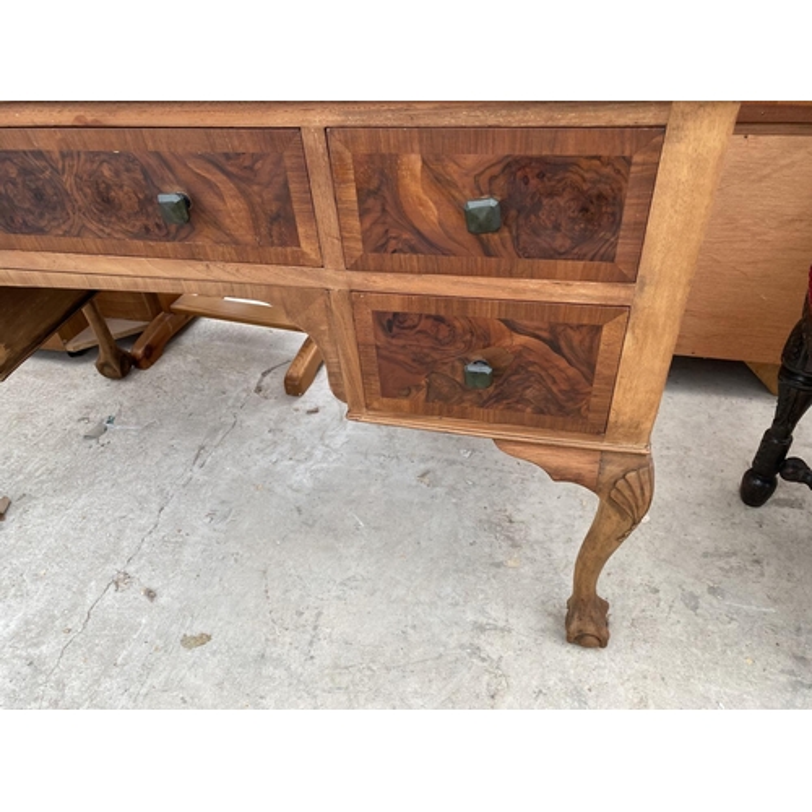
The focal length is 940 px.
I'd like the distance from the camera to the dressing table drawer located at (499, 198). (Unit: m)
1.02 metres

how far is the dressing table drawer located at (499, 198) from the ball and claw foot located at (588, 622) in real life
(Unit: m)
0.70 metres

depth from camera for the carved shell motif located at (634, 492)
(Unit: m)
1.22 metres

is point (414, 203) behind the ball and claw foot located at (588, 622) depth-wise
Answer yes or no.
no

